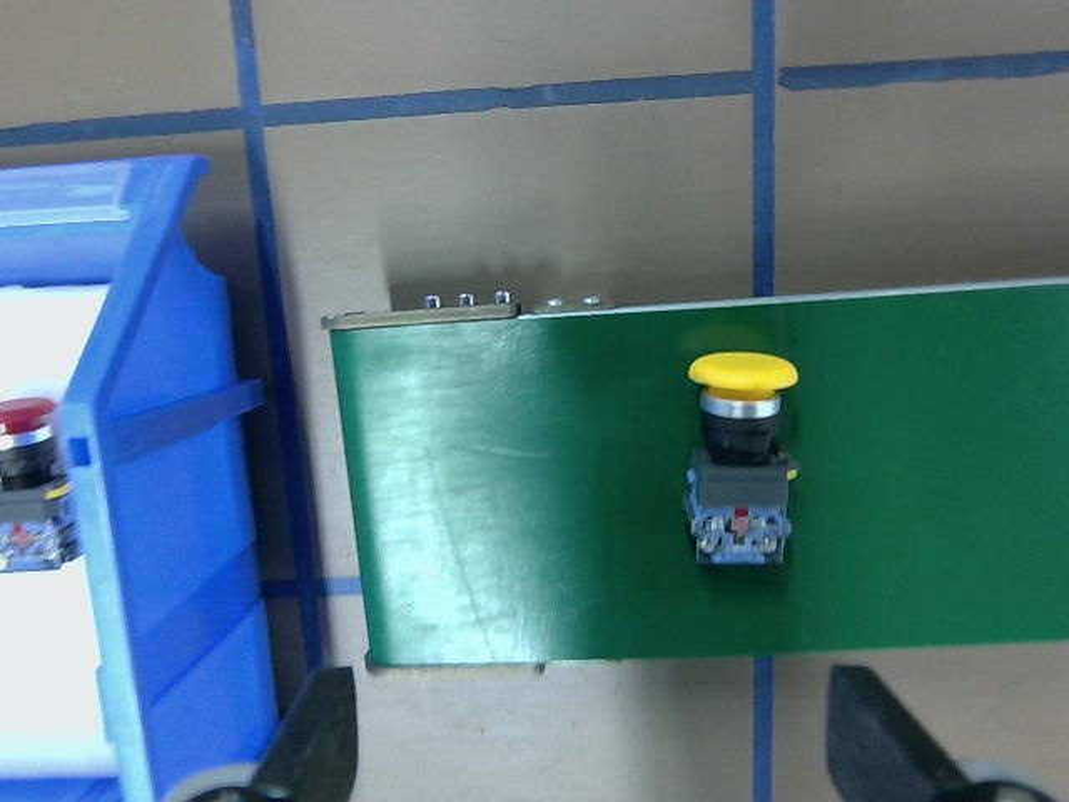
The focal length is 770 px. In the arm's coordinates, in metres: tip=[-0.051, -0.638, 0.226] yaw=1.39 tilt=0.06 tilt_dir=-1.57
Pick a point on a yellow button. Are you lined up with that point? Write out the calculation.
Yellow button: at (732, 375)
Where the gripper would land: (595, 492)
Offset right in the image ~ 0.053 m
Offset up in the image ~ 0.050 m
Image right, in the arm's axes = (cos(yaw), sin(yaw)) = (cos(1.39), sin(1.39)) = (0.180, 0.984)
Image up, in the arm's axes = (-sin(yaw), cos(yaw)) = (-0.984, 0.180)
Move = offset right * image right + offset up * image up = 0.053 * (0.180, 0.984) + 0.050 * (-0.984, 0.180) = (-0.040, 0.061) m
Goal = tip + move = (-0.051, -0.638) + (-0.040, 0.061) = (-0.091, -0.577) m
Length of the move = sqrt((-0.040)**2 + 0.061**2) = 0.073 m
Lined up (within 0.02 m)? 0.073 >= 0.02, so no
